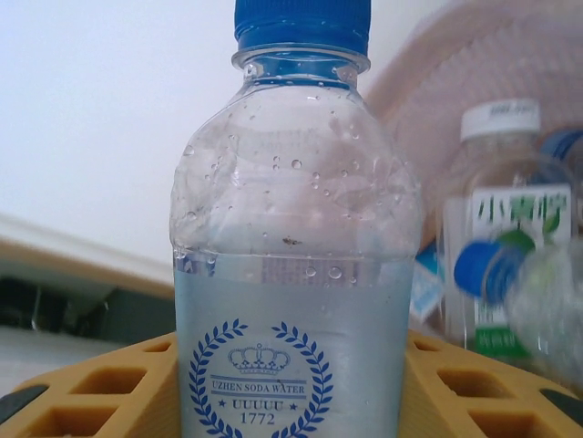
**Question:** What's the camera depth reading for the bottles at (506, 228)? Answer in a sentence.
**Answer:** The distance between the lens and the bottles at (506, 228) is 19.8 cm.

**Question:** is the bin at (484, 55) nearer to camera compared to the point at (362, 326)
(Y/N)
**Answer:** N

**Question:** Nearer to camera: the point at (453, 160), or the point at (281, 276)? Answer in a sentence.
**Answer:** Between the point at (453, 160) and the point at (281, 276), the lens is nearest to the point at (281, 276).

**Question:** Distance, the bin at (484, 55) to the point at (435, 270)? Answer in a sentence.
**Answer:** Taking depth into account, the bin at (484, 55) and the point at (435, 270) are 13.2 cm apart.

**Question:** So how far away from us is the point at (41, 23) in this picture? Answer in a sentence.
**Answer:** The z-distance from the camera to the point at (41, 23) is 37.4 cm.

**Question:** depth of the point at (233, 368)
Answer in a sentence.
**Answer:** The point at (233, 368) appears at a camera distance of 7.2 cm.

**Question:** The point at (381, 312) or the point at (435, 270): which one is nearer the camera? Answer in a sentence.
**Answer:** Between the point at (381, 312) and the point at (435, 270), the one more in the foreground is the point at (381, 312).

**Question:** If I drew a straight line from the point at (41, 23) to the bottles at (506, 228), how long would it be? Answer in a sentence.
**Answer:** The actual distance between the point at (41, 23) and the bottles at (506, 228) is close to 47.0 cm.

